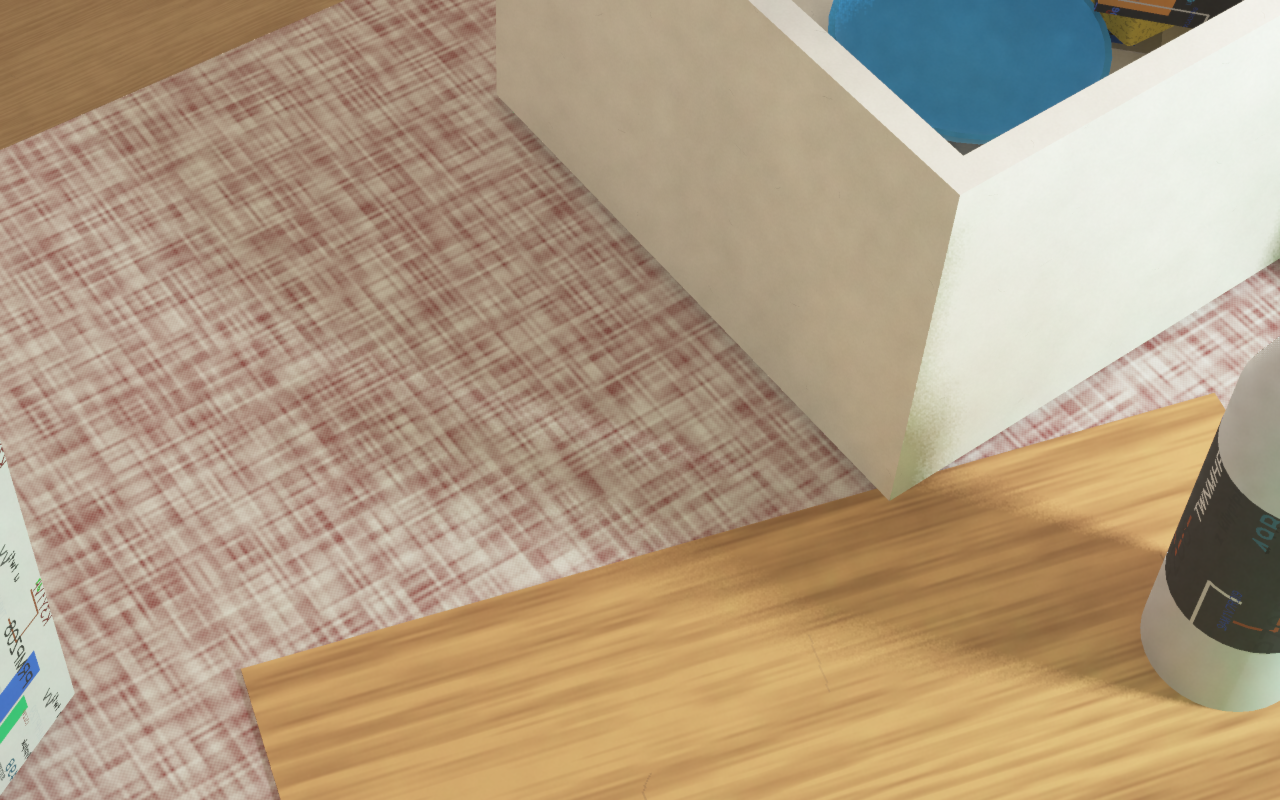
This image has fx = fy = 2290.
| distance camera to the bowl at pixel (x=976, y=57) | 1.00 meters. |
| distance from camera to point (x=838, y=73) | 0.76 meters. |
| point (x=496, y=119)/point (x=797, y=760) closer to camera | Point (x=797, y=760). |
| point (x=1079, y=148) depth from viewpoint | 0.76 meters. |
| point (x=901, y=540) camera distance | 0.85 meters. |
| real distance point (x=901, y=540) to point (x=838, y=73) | 0.19 meters. |
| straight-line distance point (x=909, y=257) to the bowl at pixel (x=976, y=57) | 0.26 meters. |
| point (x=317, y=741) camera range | 0.79 meters. |
